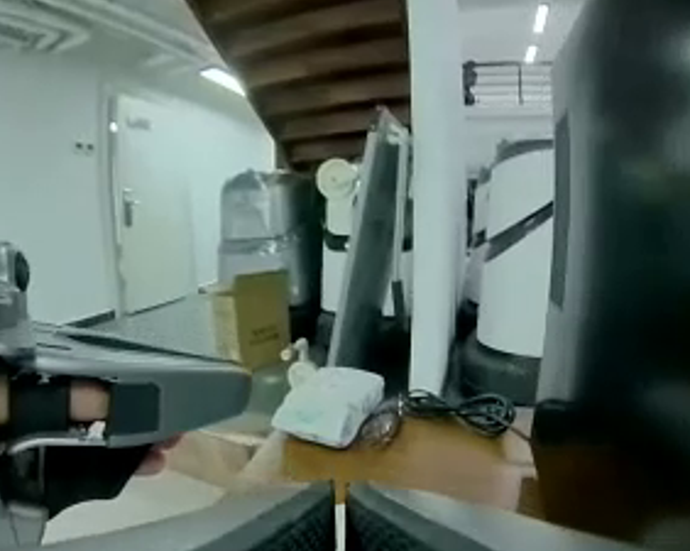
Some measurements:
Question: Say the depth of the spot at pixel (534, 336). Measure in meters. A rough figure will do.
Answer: 1.51 m

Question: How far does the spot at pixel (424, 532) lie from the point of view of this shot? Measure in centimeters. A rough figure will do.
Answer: 7 cm

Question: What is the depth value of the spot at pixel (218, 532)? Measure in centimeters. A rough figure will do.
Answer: 6 cm

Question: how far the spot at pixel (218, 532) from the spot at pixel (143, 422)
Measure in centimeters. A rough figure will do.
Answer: 11 cm

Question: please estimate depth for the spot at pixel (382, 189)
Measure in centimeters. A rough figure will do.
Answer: 144 cm

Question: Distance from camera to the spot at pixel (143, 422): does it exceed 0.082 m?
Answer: Yes

